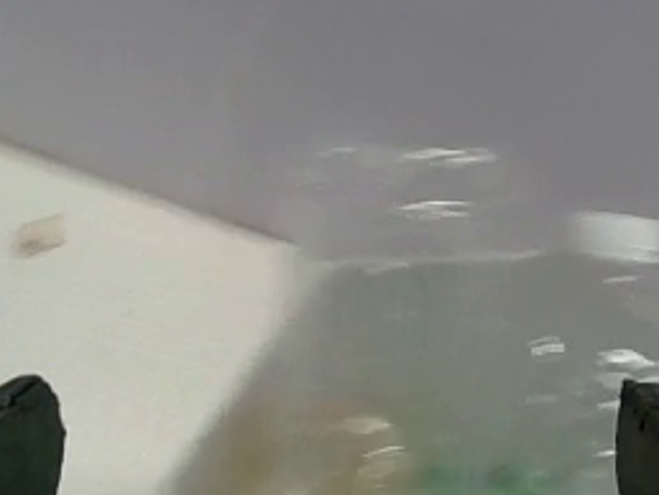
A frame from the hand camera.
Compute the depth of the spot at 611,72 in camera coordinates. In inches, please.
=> The depth is 19.0 in.
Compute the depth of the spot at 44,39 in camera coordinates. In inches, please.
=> The depth is 20.7 in.
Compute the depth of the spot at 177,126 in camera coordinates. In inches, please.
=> The depth is 22.2 in.
